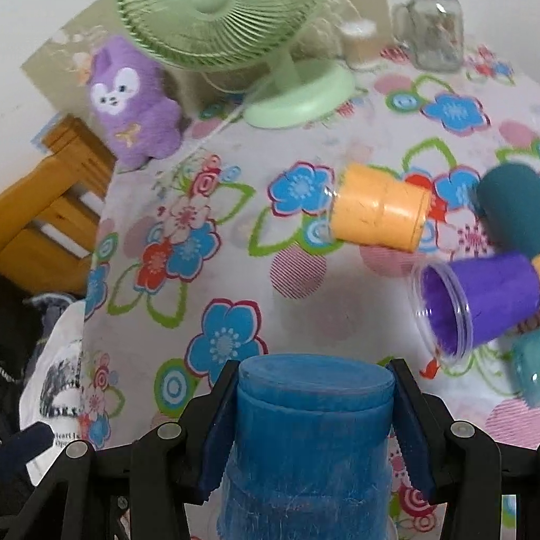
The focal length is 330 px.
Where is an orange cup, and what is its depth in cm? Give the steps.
Pixel: (378, 212)
Edge pixels: (334, 197), (424, 222)
Span in pixels = sqrt((424 - 334)^2 + (222 - 197)^2) = 93 px
True span ≈ 7.2 cm
Depth = focal length * true span / span in pixels = 330 * 7.2 / 93 = 25.5 cm
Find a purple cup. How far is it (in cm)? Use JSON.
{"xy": [481, 302], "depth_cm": 17.7}
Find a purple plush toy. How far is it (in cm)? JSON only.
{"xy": [133, 104], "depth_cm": 36.5}
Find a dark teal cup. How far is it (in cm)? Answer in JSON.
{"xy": [529, 223], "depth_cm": 20.4}
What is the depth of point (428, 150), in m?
0.321
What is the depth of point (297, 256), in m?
0.304
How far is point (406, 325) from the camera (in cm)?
25.1
